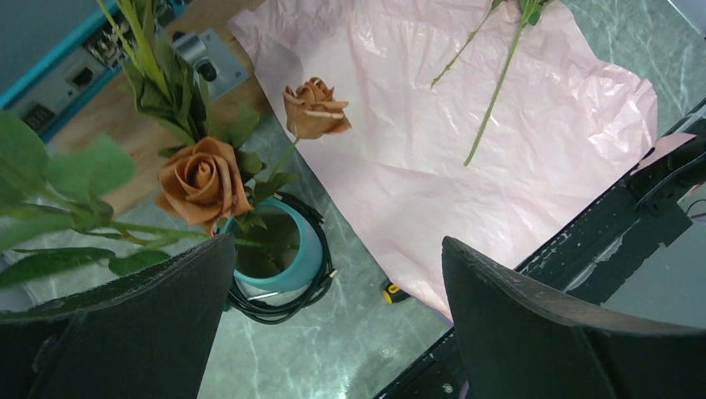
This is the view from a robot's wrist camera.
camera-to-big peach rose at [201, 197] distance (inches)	7.2
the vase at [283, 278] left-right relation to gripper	left
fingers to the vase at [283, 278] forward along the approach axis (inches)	2.2
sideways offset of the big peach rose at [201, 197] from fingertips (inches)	left 2.8
